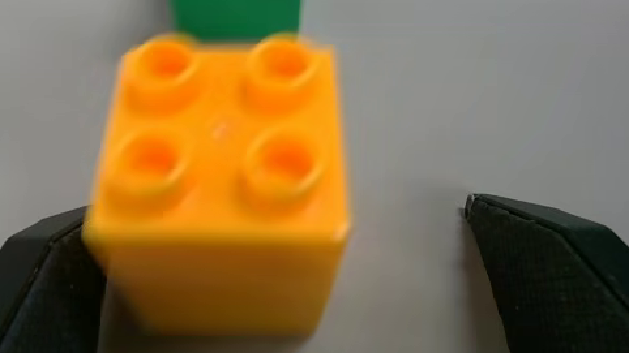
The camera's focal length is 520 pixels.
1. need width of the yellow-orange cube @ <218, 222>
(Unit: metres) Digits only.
0.033
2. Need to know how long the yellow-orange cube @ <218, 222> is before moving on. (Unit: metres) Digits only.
0.048
